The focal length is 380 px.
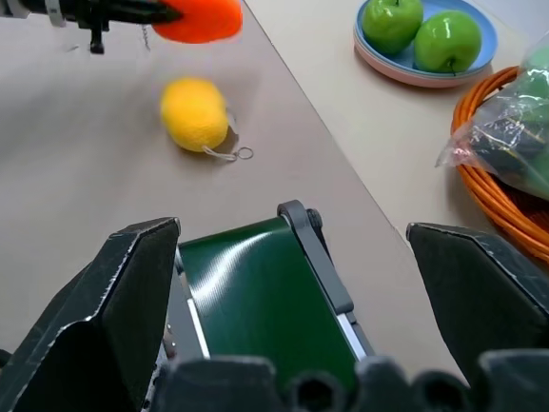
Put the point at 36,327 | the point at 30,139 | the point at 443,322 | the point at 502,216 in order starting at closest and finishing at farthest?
1. the point at 36,327
2. the point at 443,322
3. the point at 502,216
4. the point at 30,139

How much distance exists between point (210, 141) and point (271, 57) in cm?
20.7

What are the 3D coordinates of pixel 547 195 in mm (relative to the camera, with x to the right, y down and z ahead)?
(220, -8, 302)

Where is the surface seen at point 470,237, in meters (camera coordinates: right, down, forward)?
(0.040, 0.006, 0.076)

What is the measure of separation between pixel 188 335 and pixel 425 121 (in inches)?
14.15

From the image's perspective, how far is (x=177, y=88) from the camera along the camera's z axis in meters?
0.360

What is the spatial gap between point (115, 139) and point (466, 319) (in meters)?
0.386

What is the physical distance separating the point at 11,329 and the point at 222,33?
326mm

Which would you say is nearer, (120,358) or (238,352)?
(120,358)

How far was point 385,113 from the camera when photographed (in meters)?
0.442

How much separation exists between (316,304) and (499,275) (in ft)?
0.537

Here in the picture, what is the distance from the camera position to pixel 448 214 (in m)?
0.356

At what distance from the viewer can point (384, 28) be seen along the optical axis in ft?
1.495

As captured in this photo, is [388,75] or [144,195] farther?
[388,75]

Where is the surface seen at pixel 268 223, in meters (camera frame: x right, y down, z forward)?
(-0.004, 0.012, 0.260)

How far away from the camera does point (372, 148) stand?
408mm

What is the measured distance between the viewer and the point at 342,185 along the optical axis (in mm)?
376

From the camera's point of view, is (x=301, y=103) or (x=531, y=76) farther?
(x=301, y=103)

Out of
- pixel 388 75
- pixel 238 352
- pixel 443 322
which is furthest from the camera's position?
pixel 388 75

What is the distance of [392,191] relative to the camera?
37.0 cm

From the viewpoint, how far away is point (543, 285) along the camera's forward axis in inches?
2.49

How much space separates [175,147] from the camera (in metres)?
0.384

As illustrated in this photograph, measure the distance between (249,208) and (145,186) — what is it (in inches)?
4.09
